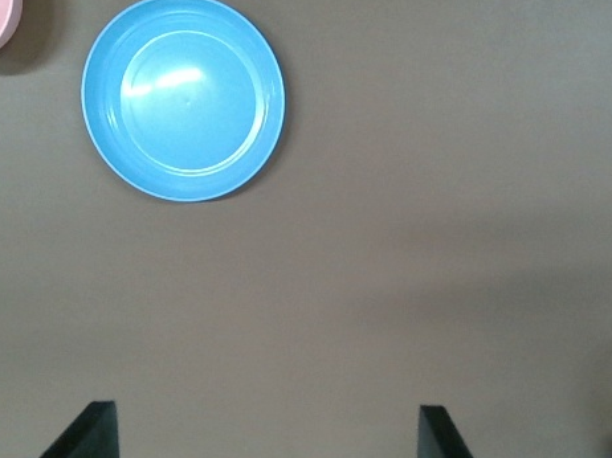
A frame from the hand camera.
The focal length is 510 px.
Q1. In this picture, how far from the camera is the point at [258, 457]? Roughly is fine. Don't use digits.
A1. twenty-four inches

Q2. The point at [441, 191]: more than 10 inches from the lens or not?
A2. yes

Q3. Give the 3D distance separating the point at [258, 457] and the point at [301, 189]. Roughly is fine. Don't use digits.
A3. thirteen inches

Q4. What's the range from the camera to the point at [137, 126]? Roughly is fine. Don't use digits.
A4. twenty-one inches

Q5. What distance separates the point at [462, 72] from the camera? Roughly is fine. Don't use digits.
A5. twenty-one inches

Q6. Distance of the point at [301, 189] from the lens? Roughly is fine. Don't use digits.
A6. twenty-one inches

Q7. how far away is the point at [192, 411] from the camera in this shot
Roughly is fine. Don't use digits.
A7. twenty-three inches

